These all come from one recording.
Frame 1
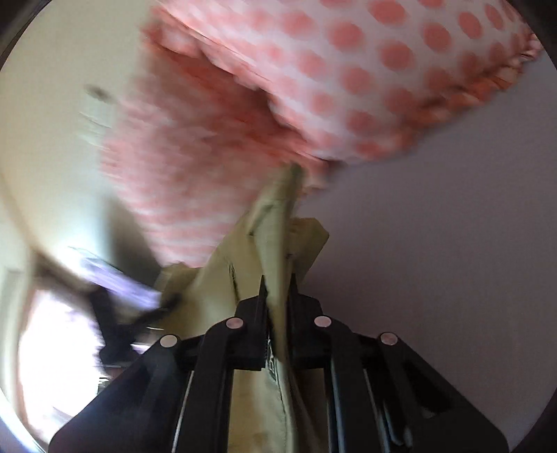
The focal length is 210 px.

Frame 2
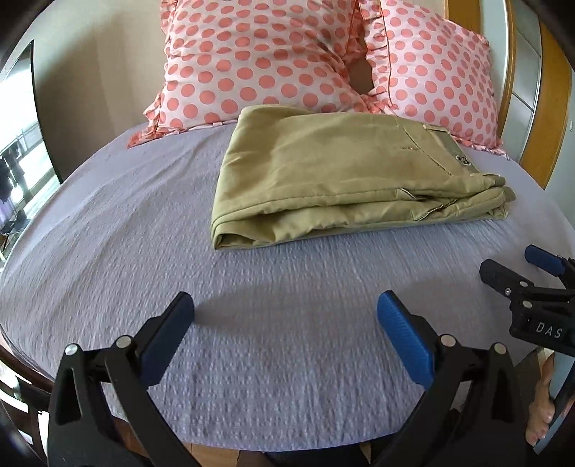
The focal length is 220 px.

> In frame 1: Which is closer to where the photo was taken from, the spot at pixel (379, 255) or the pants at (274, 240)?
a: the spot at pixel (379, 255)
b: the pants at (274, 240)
b
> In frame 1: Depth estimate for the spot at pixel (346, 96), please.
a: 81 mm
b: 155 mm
b
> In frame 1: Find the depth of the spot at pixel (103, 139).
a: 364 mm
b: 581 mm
a
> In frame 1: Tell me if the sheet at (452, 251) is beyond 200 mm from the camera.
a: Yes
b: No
b
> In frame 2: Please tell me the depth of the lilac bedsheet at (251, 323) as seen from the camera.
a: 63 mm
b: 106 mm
b
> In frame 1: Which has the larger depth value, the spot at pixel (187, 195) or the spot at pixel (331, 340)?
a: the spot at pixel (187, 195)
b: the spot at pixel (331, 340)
a
